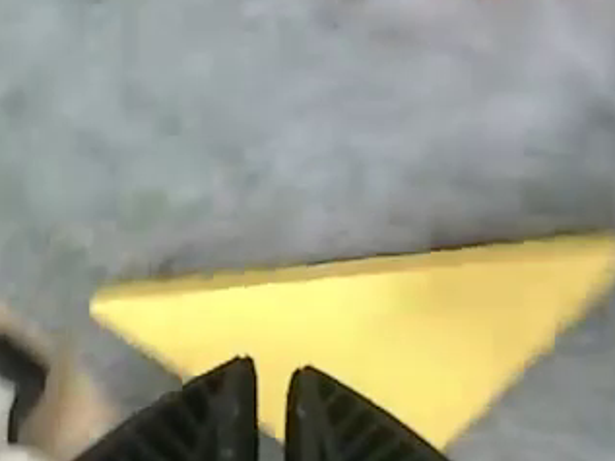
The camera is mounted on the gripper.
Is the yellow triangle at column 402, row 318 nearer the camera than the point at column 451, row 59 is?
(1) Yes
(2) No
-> 2
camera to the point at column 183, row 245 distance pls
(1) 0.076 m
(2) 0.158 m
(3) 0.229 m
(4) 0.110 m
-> 2
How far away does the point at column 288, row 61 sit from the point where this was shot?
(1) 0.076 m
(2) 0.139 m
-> 2
